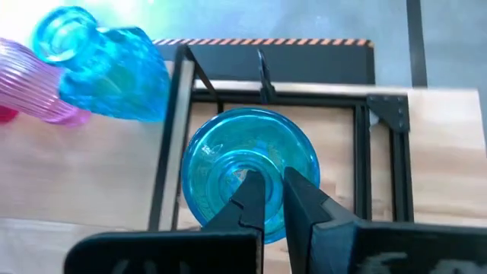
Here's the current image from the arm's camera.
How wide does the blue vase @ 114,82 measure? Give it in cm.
7.1 centimeters
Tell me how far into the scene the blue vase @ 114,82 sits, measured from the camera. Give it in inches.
7.5 inches
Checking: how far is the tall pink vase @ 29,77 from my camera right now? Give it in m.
0.228 meters
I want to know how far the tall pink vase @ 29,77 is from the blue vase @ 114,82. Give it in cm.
10.9 centimeters
